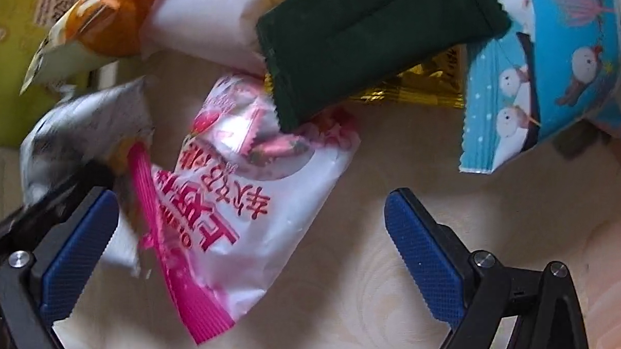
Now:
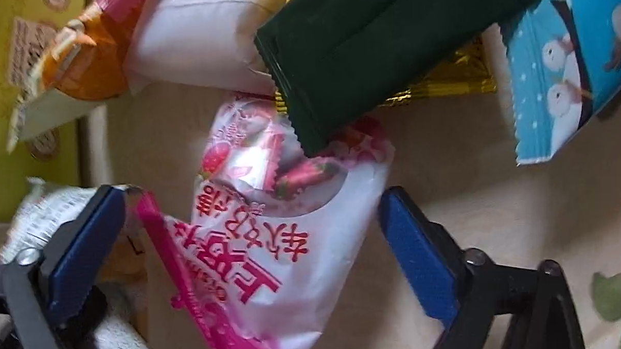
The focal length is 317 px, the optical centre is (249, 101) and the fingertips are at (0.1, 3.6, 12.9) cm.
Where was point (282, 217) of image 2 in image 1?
[251, 179]
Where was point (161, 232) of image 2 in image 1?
[145, 178]
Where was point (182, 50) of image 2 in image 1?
[193, 24]
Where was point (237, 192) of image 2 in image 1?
[217, 152]
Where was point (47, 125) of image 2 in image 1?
[61, 73]
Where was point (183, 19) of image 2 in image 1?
out of view
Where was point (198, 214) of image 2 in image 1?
[181, 166]
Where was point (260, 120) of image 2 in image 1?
[249, 95]
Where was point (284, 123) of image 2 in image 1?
[268, 100]
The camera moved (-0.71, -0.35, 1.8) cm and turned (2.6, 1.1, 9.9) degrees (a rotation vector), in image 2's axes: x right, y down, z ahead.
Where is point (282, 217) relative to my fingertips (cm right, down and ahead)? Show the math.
Same point in image 1: (251, 179)
Lens distortion: too large to triangulate
Estimated depth ≈ 10.2 cm
Right of the camera ≈ 1.1 cm
Down from the camera ≈ 3.9 cm
From the fingertips = (right, down, depth) − fingertips = (1.1, 3.9, 10.2) − (0.1, 3.6, 12.9) = (1.0, 0.3, -2.7) cm
Between the fingers? maybe
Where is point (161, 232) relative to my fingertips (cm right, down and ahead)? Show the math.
Same point in image 1: (145, 178)
Lens distortion: too large to triangulate
Estimated depth ≈ 11.9 cm
Right of the camera ≈ -3.6 cm
Down from the camera ≈ 5.4 cm
From the fingertips = (right, down, depth) − fingertips = (-3.6, 5.4, 11.9) − (0.1, 3.6, 12.9) = (-3.7, 1.8, -1.0) cm
Between the fingers? maybe
